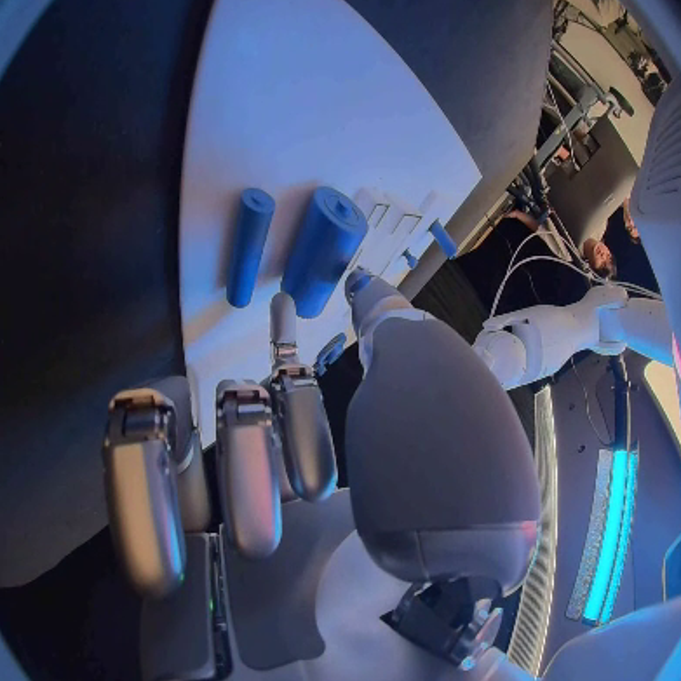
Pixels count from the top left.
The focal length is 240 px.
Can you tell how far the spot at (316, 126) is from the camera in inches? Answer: 3.3
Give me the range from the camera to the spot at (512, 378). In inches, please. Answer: 12.3
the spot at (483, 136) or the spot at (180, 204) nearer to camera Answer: spot at (180, 204)
